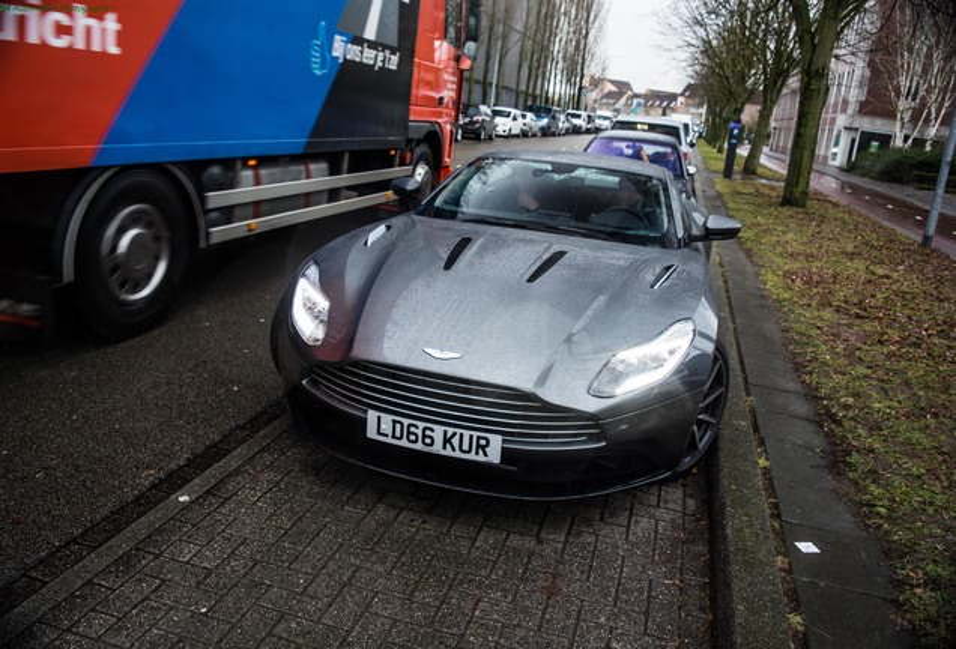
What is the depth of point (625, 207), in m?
4.375
